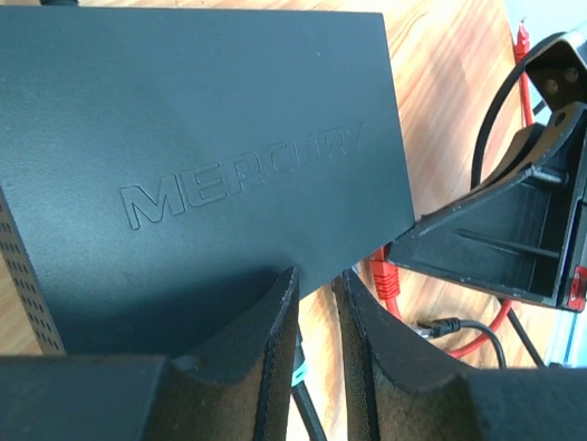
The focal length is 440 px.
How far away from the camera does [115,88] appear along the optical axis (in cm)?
10.8

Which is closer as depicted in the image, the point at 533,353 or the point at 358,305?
the point at 358,305

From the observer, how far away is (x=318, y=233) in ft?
0.53

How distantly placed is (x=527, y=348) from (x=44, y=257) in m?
0.42

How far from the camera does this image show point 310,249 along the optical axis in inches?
6.28

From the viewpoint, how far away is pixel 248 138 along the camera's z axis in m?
0.14

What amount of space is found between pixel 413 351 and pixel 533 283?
5.69 inches

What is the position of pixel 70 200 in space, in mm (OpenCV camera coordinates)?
(-51, -5, 102)

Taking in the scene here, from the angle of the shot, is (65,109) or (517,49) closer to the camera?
(65,109)

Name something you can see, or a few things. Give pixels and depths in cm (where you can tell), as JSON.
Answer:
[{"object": "flat black box lettered MERCURY", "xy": [213, 138], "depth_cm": 12.9}, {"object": "teal band", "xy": [298, 379]}]

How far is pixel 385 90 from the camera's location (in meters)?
0.19

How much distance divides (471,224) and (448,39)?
0.488 feet

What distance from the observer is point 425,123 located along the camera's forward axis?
0.870 ft

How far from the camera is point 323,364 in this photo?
20.4 centimetres

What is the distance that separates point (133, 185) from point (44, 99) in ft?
0.09

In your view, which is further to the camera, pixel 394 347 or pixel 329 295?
pixel 329 295

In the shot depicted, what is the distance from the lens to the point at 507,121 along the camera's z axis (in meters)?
0.36

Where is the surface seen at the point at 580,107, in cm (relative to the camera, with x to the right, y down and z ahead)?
(13.7, -5.4, 19.7)
